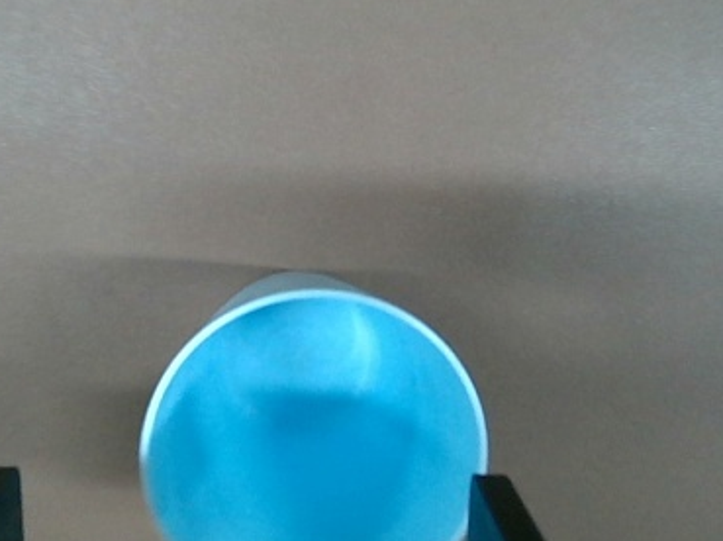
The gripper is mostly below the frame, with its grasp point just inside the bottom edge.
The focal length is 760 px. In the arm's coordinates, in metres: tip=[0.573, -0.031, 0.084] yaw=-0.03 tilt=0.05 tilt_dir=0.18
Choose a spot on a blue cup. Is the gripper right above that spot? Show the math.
Blue cup: at (316, 436)
Where the gripper would land: (249, 398)
Offset right in the picture ~ 0.022 m
Offset up in the picture ~ -0.013 m
Picture right, in the arm's axes = (cos(yaw), sin(yaw)) = (cos(-0.03), sin(-0.03)) = (1.000, -0.030)
Picture up, in the arm's axes = (-sin(yaw), cos(yaw)) = (0.030, 1.000)
Move = offset right * picture right + offset up * picture up = 0.022 * (1.000, -0.030) + (-0.013) * (0.030, 1.000) = (0.022, -0.014) m
Goal = tip + move = (0.573, -0.031) + (0.022, -0.014) = (0.595, -0.045) m
Length of the move = sqrt(0.022**2 + (-0.014)**2) = 0.026 m
Lined up (within 0.02 m)? 0.026 >= 0.02, so no
